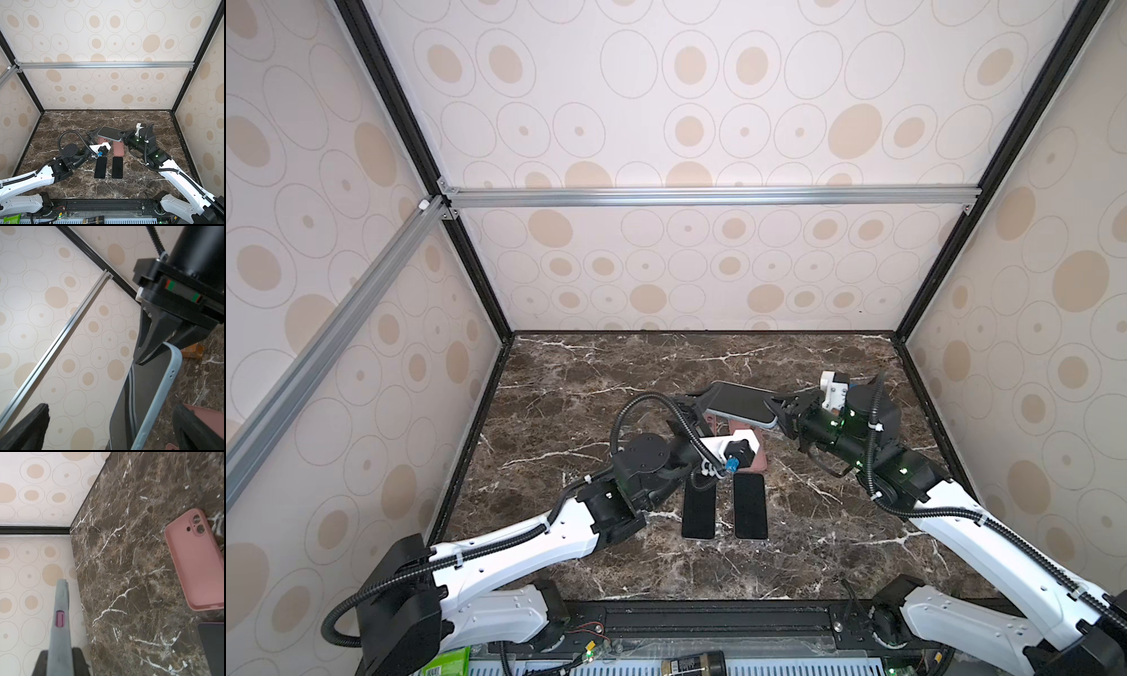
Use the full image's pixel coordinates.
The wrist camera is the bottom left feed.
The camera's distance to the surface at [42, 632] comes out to 71.6 cm.
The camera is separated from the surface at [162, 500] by 40.3 cm.
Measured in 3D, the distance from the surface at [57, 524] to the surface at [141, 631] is 61.8 cm.
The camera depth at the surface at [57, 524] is 86.8 cm.
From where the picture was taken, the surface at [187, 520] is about 35.8 cm away.
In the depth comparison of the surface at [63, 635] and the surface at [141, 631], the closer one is the surface at [63, 635].
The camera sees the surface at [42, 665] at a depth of 7.5 cm.
